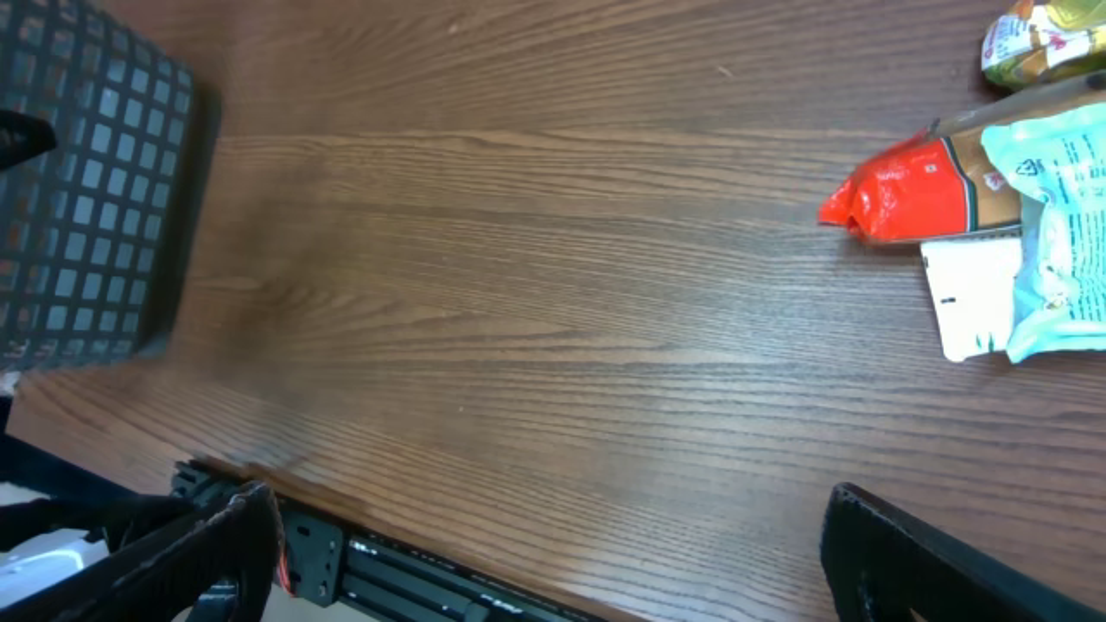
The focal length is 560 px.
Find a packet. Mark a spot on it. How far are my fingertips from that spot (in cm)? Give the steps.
Where the fingertips would meet: at (546, 514), depth ≈ 9.5 cm
Packet: at (1046, 152), depth ≈ 27.8 cm
Ahead = object depth - fingertip depth = 27.8 - 9.5 = 18.3 cm
Right of the fingertips ≈ 24.9 cm
Down from the fingertips ≈ -11.3 cm
Distance = √(ahead² + right² + down²) = √(18.3² + 24.9² + (-11.3)²) = 32.9 cm
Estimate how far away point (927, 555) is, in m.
0.069
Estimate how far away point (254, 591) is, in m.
0.088
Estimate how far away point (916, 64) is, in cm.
36.5
